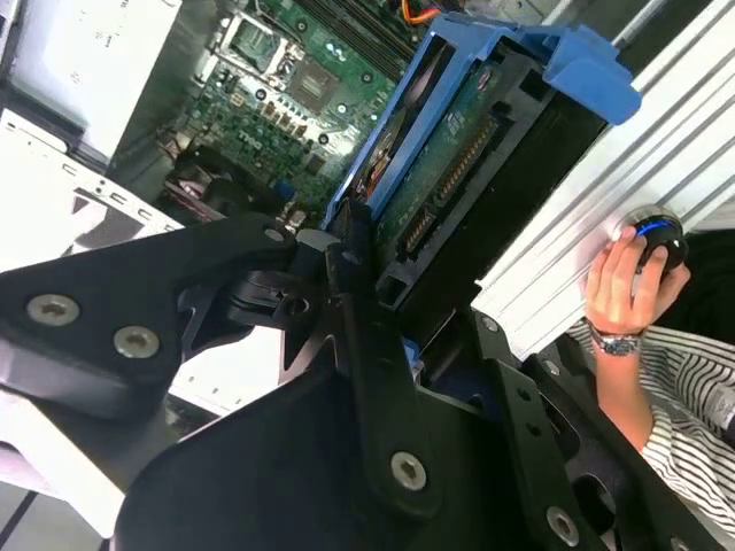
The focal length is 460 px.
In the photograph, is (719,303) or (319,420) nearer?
(319,420)

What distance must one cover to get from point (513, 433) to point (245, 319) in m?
0.061

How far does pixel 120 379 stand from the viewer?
0.062m

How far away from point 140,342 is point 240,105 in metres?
0.433

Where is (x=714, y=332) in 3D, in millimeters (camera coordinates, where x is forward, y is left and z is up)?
(754, -586, -99)

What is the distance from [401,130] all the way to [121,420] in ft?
0.432

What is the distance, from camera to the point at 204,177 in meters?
0.400

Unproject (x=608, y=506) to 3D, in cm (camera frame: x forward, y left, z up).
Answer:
(9.1, -4.9, -4.7)

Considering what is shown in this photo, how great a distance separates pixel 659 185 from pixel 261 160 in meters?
0.446

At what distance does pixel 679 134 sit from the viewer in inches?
18.97

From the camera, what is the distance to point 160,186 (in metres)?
0.375

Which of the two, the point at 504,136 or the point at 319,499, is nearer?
the point at 319,499

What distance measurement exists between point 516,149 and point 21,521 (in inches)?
57.52

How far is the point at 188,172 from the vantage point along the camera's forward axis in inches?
15.34

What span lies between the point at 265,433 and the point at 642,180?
56.6cm

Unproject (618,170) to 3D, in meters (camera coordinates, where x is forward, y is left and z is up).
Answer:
(0.505, -0.283, 0.115)

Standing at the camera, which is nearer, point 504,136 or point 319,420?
point 319,420

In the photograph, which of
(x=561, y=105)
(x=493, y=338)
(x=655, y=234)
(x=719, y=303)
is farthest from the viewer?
(x=719, y=303)

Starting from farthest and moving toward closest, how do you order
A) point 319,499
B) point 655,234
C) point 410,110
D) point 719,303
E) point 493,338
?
point 719,303 > point 655,234 > point 410,110 > point 493,338 > point 319,499

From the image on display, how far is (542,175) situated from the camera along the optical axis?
0.102 meters

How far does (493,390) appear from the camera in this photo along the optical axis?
9.4cm

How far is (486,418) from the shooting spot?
0.090 metres

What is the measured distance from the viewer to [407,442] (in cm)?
6.8
